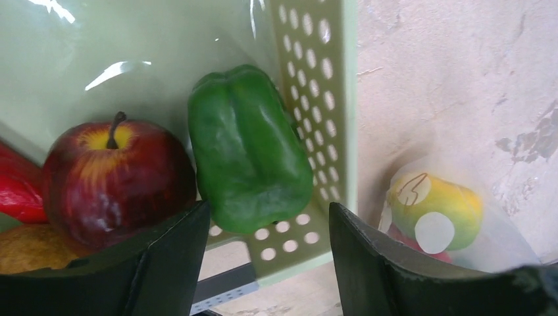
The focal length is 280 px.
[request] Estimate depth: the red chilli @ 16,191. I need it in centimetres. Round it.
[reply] 15 centimetres
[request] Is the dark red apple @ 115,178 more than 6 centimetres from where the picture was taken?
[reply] yes
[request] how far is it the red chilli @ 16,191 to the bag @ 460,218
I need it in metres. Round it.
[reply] 0.29 metres
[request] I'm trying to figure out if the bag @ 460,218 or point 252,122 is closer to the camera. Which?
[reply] point 252,122
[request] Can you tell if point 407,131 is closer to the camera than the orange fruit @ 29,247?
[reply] no
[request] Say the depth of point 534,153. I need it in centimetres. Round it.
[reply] 34 centimetres
